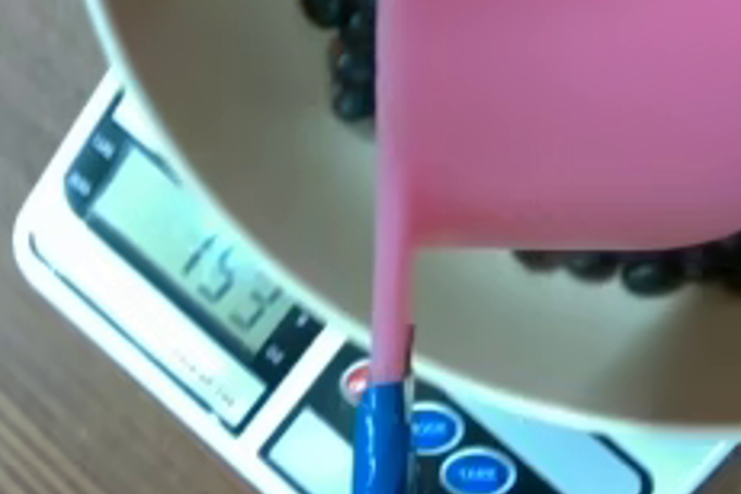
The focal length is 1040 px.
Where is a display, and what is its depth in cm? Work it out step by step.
Position in the image: (142, 210)
Edges: (113, 181), (278, 323)
Apparent size = √((278 − 113)² + (323 − 181)²) = 218 px
Real size ≈ 4.9 cm
Distance = focal length × real size ÷ apparent size = 1040 × 4.9 ÷ 218 = 23.4 cm
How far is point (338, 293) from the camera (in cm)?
13.9
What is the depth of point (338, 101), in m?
0.184
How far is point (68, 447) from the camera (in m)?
0.260
